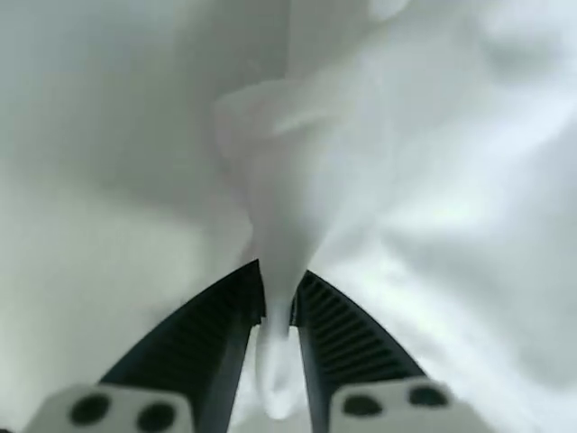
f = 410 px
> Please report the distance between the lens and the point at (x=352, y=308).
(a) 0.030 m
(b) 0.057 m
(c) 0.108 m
(c)
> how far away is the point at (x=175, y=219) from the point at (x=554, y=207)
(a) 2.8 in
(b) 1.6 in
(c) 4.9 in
(c)
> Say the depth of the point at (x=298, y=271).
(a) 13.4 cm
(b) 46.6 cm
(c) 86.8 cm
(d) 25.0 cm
(a)
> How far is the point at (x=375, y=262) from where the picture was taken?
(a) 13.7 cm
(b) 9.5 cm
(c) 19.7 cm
(a)
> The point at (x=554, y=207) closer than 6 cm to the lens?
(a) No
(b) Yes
(a)
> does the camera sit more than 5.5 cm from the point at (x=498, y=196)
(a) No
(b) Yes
(b)
